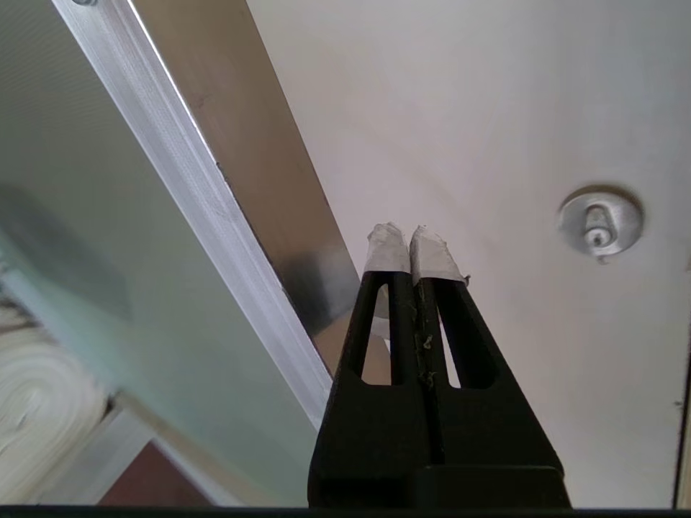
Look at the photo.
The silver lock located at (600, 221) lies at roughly 11 inches from the camera.
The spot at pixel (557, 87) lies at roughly 10 inches from the camera.
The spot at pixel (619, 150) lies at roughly 10 inches from the camera.
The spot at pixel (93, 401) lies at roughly 26 inches from the camera.
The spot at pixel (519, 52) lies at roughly 10 inches from the camera.
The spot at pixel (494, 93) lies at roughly 11 inches from the camera.
